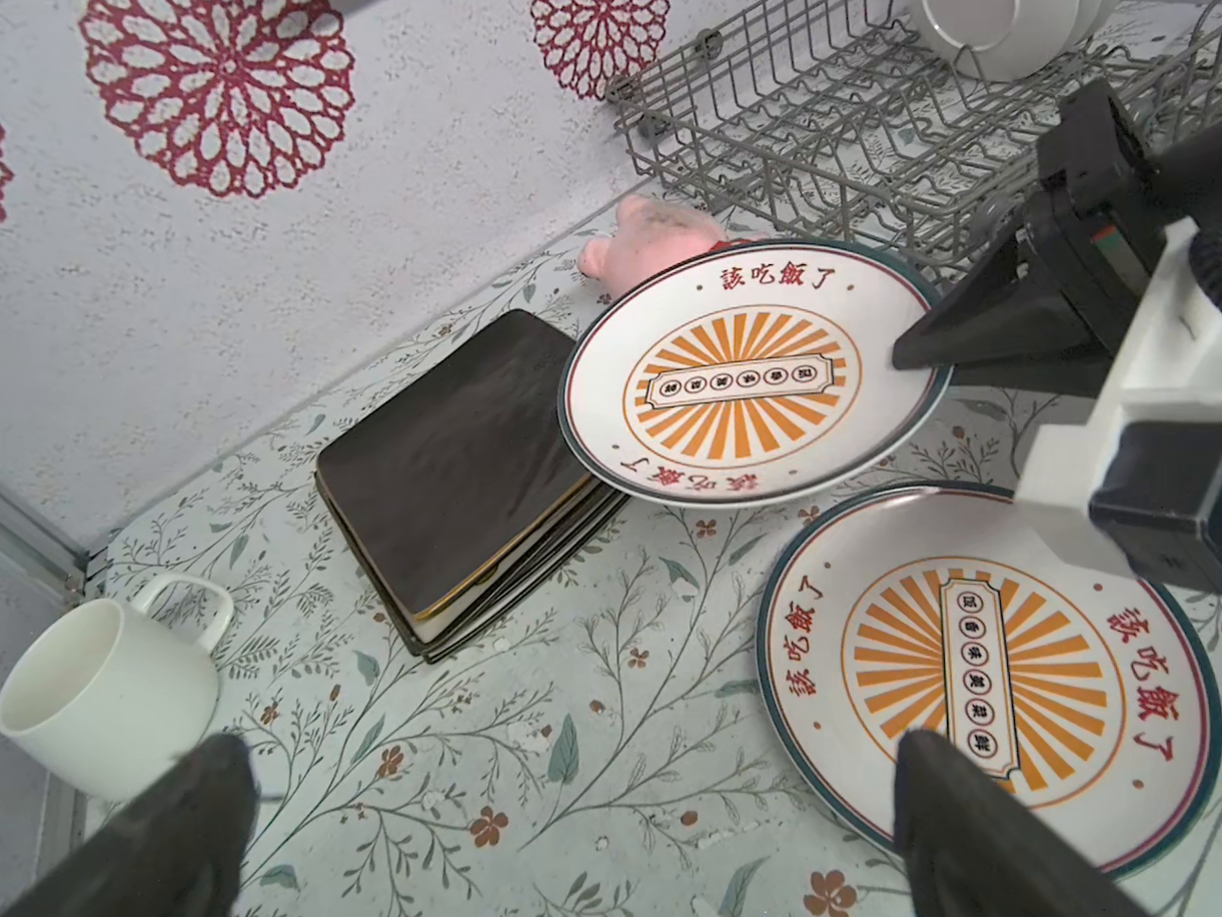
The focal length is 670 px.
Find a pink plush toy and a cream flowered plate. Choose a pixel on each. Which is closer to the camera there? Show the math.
Pink plush toy: at (669, 234), depth ~ 51.9 cm
Cream flowered plate: at (929, 623), depth ~ 33.0 cm
Comparison: 33.0 < 51.9
Answer: cream flowered plate
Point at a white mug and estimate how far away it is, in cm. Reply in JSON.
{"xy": [108, 698], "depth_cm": 38.9}
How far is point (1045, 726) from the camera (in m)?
0.286
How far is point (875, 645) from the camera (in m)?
0.332
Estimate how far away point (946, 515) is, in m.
0.362
